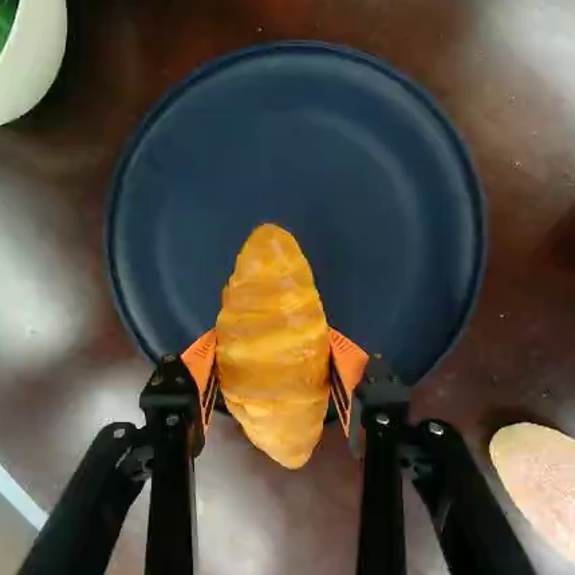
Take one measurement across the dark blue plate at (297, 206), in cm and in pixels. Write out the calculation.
Actual span ~ 25.3 cm
Edge pixels: (111, 189), (483, 224)
Span in the image = sqrt((483 - 111)**2 + (224 - 189)**2) = 374 px
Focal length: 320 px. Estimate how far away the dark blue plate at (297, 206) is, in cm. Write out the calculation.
Depth = focal length * actual span / span in the image = 320 * 25.3 / 374 = 21.6 cm
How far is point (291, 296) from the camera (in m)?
0.15
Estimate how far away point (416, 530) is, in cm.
24.4
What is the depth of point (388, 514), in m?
0.09
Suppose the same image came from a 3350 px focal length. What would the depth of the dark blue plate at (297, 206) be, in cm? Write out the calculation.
Depth = focal length * actual span / span in the image = 3350 * 25.3 / 374 = 226.6 cm
